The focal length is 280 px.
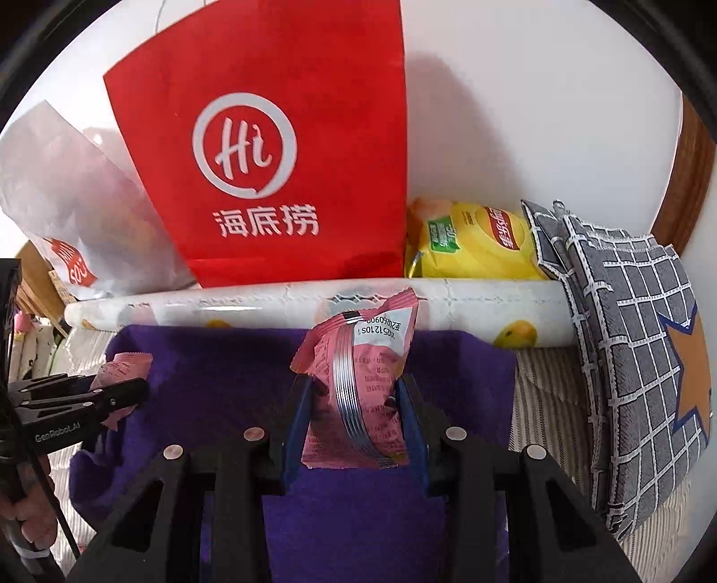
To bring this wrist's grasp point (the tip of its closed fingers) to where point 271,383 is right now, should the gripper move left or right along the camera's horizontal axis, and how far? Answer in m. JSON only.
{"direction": "left", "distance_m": 0.065}

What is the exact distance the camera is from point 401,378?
0.109 meters

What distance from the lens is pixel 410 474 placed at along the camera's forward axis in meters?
0.154

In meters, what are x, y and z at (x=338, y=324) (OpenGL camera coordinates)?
(-0.007, -0.006, -0.128)

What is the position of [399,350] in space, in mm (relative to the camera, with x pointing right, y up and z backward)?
(21, -17, -124)

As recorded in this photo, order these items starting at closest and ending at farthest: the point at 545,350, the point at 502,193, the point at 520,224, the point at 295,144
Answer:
1. the point at 295,144
2. the point at 545,350
3. the point at 520,224
4. the point at 502,193

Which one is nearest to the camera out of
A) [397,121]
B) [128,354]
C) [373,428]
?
[373,428]

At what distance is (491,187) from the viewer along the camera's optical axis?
0.273m

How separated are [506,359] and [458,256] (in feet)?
0.326

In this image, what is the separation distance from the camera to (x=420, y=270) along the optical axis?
233 millimetres

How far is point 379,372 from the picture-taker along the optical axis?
0.111 m

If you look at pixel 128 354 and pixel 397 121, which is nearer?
pixel 397 121

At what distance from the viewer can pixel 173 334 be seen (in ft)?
0.697

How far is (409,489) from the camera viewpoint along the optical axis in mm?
147

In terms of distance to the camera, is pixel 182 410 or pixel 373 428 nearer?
pixel 373 428

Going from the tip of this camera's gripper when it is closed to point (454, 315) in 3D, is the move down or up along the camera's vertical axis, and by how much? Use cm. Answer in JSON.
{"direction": "up", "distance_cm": 3.4}

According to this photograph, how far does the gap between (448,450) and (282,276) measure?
21.4cm

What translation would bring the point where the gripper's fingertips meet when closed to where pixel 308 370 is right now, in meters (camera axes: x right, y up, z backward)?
(-0.022, 0.010, 0.008)

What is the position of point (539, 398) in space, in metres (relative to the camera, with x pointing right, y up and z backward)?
(0.154, -0.071, -0.183)

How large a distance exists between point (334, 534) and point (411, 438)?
0.381 feet

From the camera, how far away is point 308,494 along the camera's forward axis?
0.152 metres

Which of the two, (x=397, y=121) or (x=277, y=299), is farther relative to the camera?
(x=277, y=299)

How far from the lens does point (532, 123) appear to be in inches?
7.94

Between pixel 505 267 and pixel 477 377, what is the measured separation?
118 millimetres

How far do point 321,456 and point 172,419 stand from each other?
164 millimetres

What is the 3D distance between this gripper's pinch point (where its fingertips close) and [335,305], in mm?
83

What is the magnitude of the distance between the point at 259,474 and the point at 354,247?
180mm
